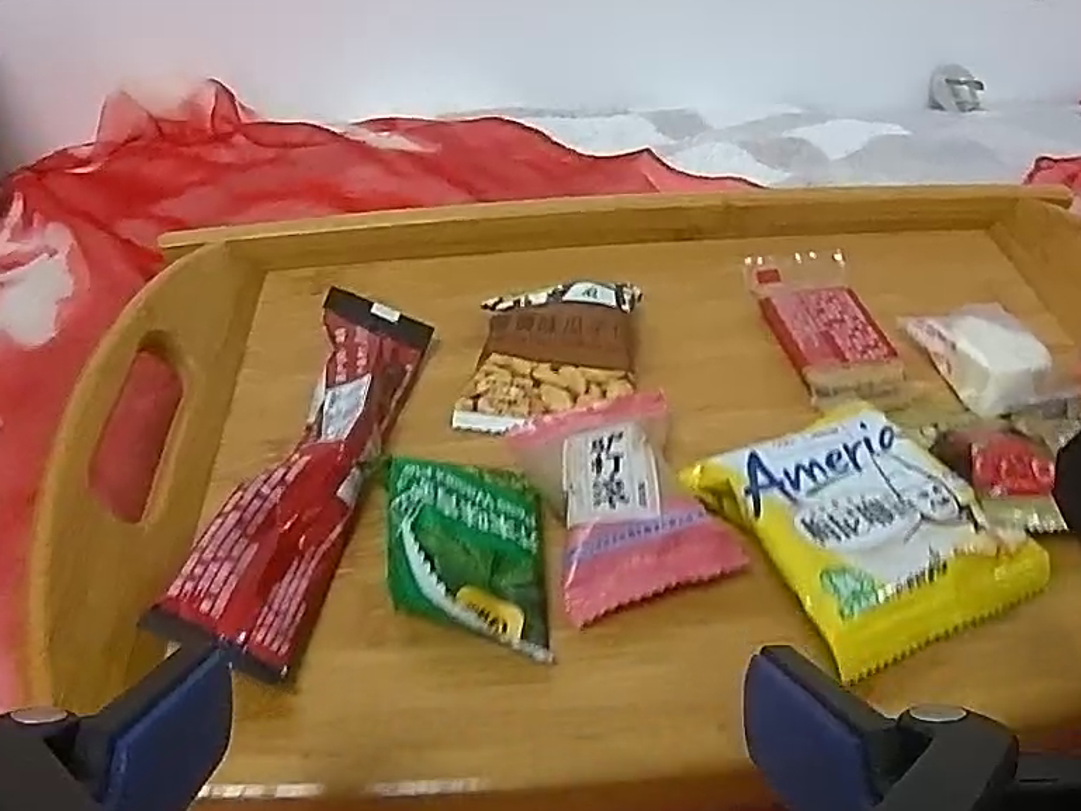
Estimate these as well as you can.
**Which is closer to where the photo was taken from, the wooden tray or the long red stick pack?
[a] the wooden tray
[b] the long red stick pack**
b

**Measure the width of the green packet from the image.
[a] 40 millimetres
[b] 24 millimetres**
a

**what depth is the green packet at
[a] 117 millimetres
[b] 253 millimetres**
b

